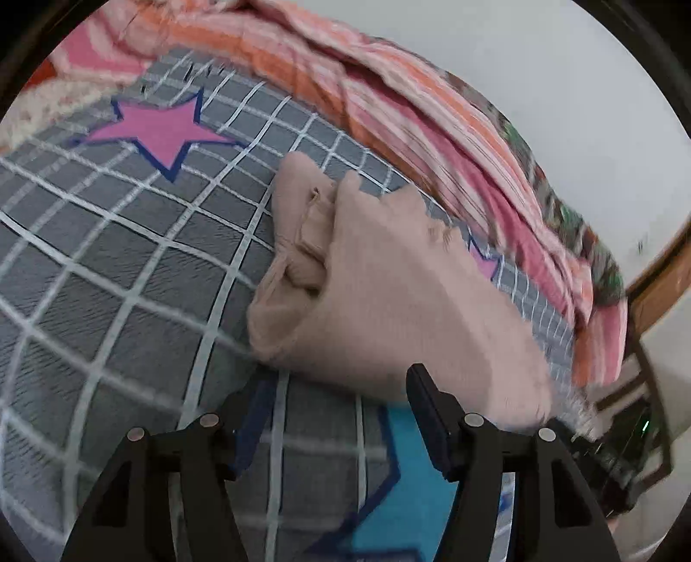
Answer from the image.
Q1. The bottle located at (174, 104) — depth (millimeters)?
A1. not in view

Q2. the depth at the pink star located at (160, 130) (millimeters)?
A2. around 167 mm

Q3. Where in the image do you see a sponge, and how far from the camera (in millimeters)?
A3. no sponge in view

